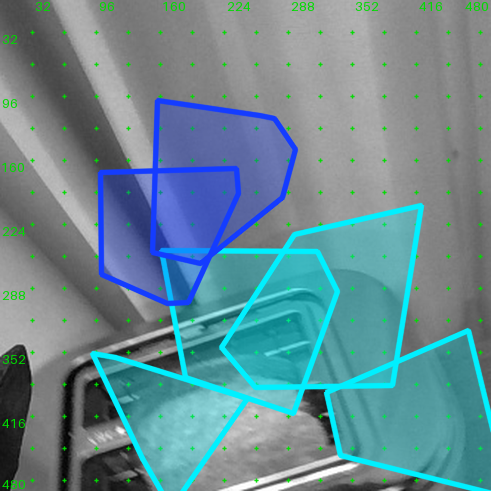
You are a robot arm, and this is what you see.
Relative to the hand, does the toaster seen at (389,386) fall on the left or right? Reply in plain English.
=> From what I can see, right.
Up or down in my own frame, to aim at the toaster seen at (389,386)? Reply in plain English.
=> Down from the camera's view.
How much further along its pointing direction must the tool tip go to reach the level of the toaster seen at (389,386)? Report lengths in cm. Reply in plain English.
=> 14.1 centimeters in the pointing direction.
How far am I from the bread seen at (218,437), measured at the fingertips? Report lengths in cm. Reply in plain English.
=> roughly 21.1 centimeters
